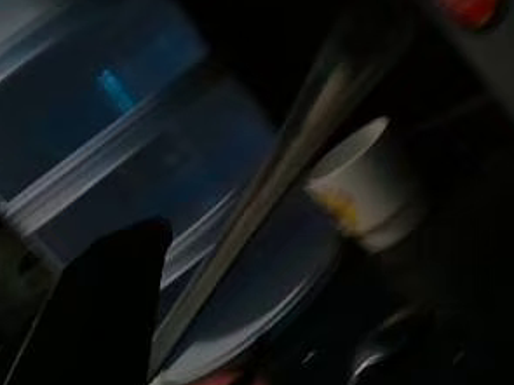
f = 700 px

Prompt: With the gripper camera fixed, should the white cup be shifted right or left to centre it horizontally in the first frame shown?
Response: left

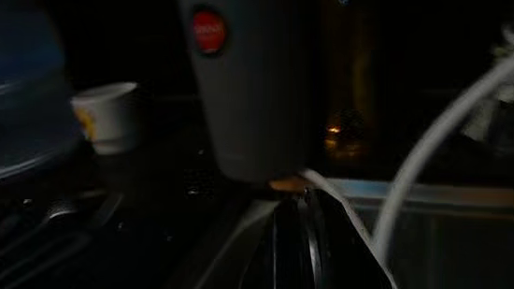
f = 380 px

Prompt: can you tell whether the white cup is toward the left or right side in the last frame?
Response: left

